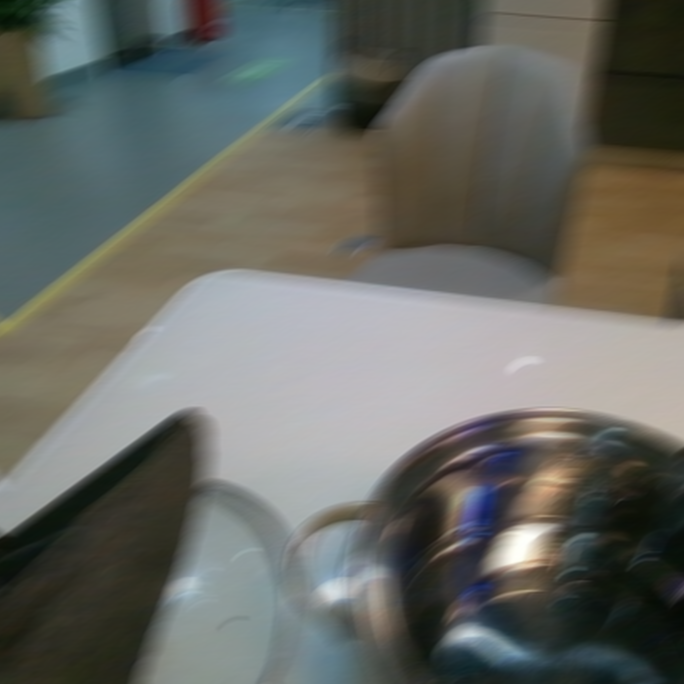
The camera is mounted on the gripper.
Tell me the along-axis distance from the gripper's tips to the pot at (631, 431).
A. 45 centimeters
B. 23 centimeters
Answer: B.
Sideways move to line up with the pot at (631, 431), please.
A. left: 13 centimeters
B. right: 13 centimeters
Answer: B.
